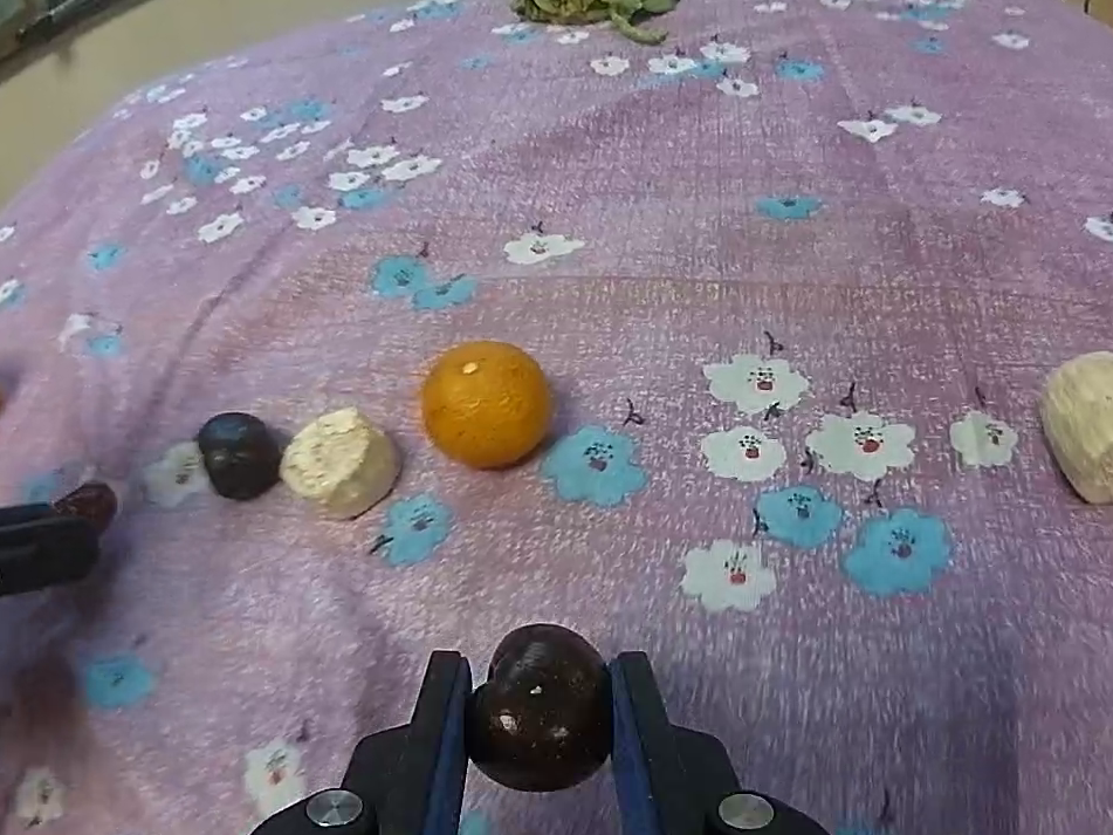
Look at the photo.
The distance from the camera to the purple floral cloth is 0.213 m.
The real-world width of the orange fruit at (487, 395) is close to 0.031 m.
Between the orange fruit at (487, 395) and the dark round fruit at (538, 721), the object deeper in the scene is the orange fruit.
